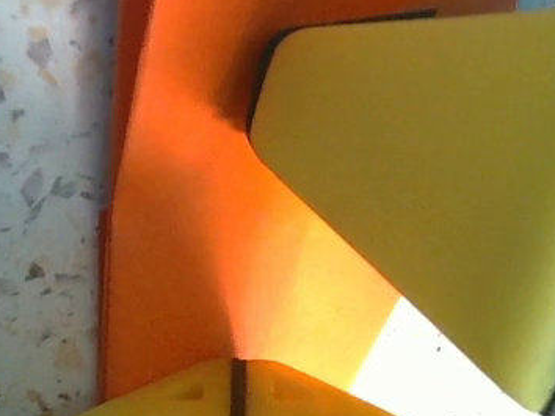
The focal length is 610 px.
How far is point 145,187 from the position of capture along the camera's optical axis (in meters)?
0.070

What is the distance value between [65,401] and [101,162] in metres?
0.031

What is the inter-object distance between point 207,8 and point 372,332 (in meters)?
0.076

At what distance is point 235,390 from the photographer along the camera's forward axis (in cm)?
8.0

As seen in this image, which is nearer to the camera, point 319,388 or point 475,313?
point 475,313

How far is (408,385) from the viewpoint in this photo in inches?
5.82

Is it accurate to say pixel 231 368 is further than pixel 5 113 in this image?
Yes

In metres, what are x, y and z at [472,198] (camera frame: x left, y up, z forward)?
(-0.017, 0.001, 0.055)

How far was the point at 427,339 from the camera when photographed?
0.148m

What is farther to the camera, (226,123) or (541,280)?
(226,123)

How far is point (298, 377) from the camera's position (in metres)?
0.084

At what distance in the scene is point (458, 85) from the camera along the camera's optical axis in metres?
0.055

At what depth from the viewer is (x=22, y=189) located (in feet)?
0.203

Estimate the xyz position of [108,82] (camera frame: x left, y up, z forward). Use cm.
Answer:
(1.9, 1.4, 6.5)

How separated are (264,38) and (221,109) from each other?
1.0 centimetres

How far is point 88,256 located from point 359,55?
0.038 meters

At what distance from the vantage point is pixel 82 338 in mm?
74

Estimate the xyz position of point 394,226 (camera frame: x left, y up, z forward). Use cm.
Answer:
(-1.1, -0.2, 6.0)

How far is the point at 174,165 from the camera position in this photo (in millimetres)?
72

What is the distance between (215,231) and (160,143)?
0.053ft
